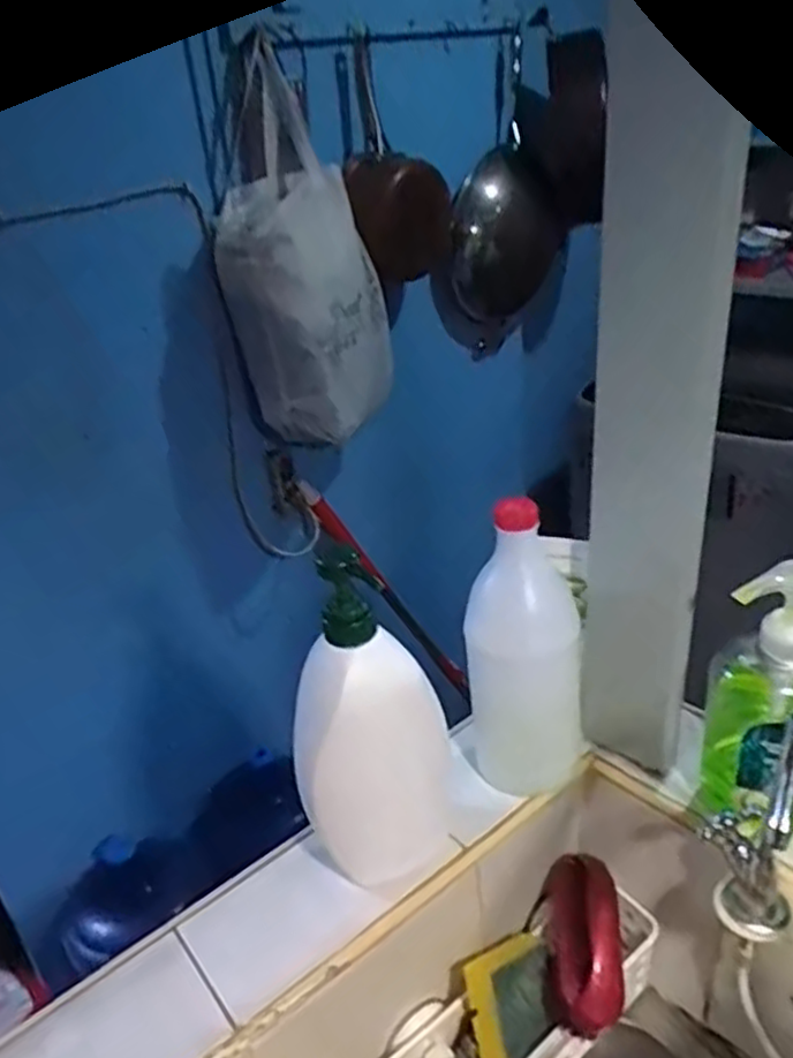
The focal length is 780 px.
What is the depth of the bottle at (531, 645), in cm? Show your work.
Edges: (519, 497), (525, 796)
Actual span ≈ 22.9 cm
Span in the image = √((525 − 519)² + (796 − 497)²) = 299 px
Distance from the camera = focal length × actual span / span in the image = 780 × 22.9 / 299 = 59.7 cm
